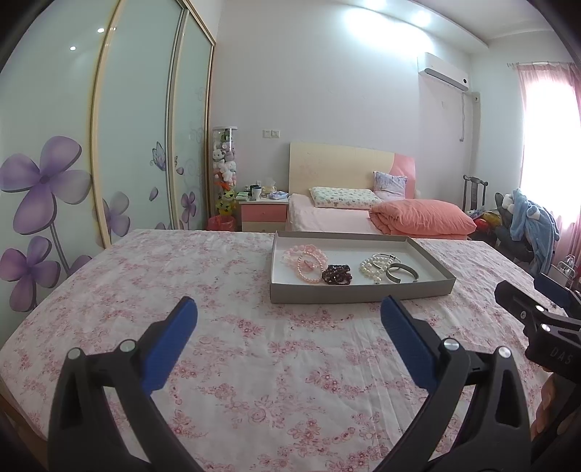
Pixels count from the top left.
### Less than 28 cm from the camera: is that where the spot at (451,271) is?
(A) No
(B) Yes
(A)

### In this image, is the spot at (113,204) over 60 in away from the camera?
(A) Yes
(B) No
(B)

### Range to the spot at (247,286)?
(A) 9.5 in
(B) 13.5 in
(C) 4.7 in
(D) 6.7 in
(B)

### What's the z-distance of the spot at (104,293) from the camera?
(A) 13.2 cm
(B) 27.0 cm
(B)

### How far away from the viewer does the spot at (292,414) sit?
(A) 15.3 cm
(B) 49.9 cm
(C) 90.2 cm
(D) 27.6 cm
(A)

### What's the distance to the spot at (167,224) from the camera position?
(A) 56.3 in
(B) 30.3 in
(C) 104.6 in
(A)

